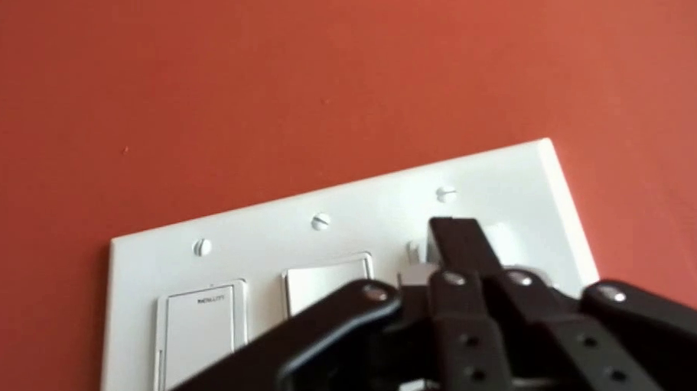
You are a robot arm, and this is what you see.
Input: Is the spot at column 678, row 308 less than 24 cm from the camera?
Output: Yep.
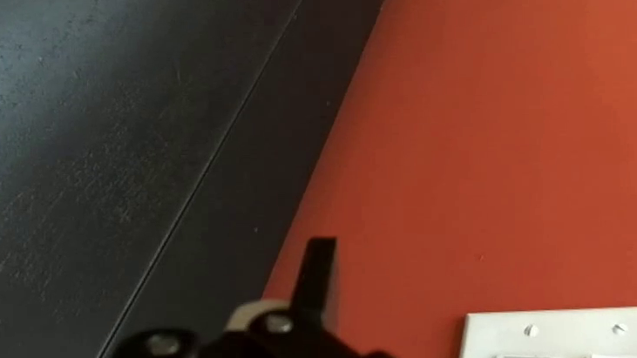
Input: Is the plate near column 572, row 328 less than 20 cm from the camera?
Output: Nope.
